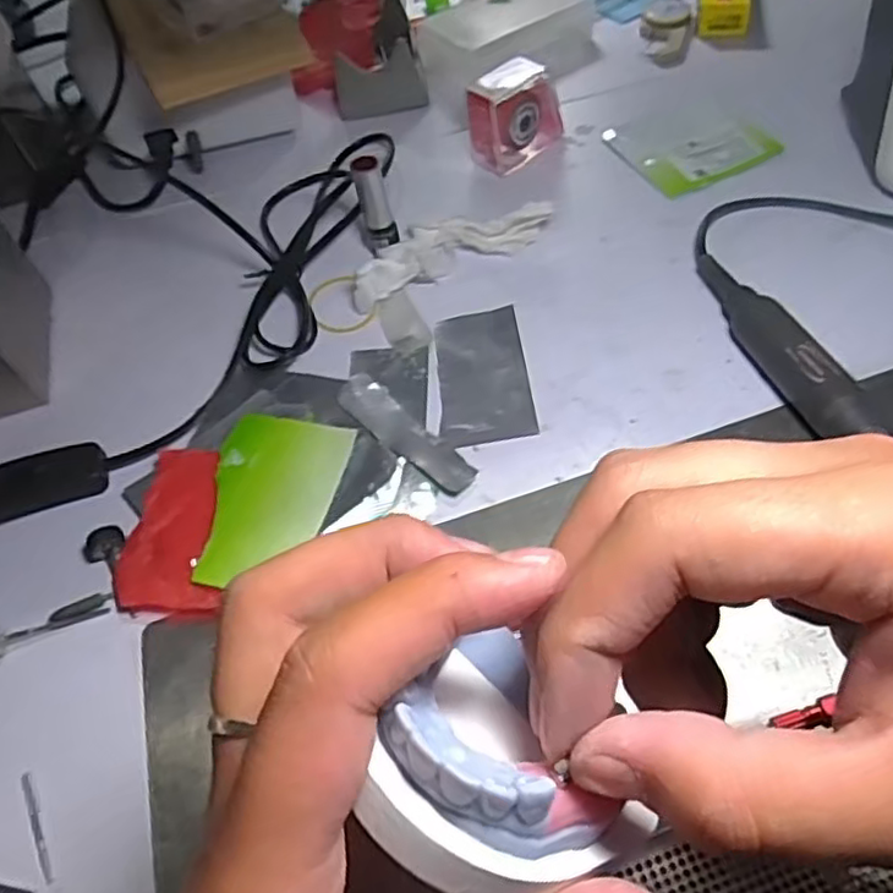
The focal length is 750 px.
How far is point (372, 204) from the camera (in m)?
0.423
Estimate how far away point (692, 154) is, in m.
0.494
